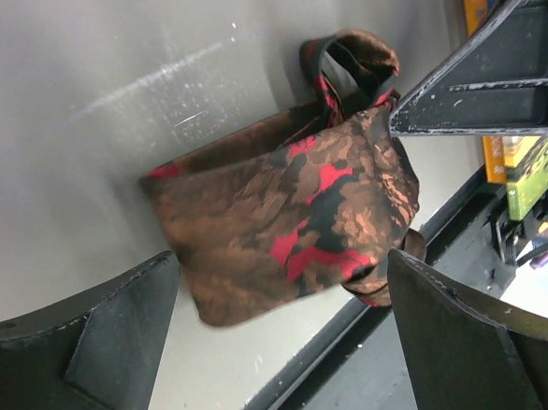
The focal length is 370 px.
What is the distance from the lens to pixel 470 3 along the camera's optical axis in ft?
0.857

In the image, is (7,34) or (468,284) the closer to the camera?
(7,34)

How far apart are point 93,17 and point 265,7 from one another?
81 mm

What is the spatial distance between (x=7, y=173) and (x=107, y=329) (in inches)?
3.31

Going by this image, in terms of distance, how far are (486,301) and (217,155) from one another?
0.424ft

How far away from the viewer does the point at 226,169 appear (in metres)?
0.157

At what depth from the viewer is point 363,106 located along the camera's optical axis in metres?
0.220

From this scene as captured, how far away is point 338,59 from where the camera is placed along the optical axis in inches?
8.26

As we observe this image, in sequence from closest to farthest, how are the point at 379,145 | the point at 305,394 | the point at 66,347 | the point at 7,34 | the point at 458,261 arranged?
the point at 66,347
the point at 7,34
the point at 379,145
the point at 305,394
the point at 458,261

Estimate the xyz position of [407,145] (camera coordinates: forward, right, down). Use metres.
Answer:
(0.262, 0.096, -0.043)

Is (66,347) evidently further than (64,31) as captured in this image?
No

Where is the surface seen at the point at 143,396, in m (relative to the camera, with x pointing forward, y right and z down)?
(0.113, -0.041, 0.060)

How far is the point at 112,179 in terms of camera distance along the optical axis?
156mm

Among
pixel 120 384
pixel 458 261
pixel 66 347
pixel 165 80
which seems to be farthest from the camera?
pixel 458 261

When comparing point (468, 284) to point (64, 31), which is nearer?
point (64, 31)

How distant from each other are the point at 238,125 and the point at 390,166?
0.083 metres

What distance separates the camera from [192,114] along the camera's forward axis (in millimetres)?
171

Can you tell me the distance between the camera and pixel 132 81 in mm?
154

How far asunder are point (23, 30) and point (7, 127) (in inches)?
1.38

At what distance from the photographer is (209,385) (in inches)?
7.92

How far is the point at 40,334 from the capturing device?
6.8cm

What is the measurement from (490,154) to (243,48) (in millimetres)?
241

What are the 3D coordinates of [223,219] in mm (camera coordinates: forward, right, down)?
(158, -22, 7)
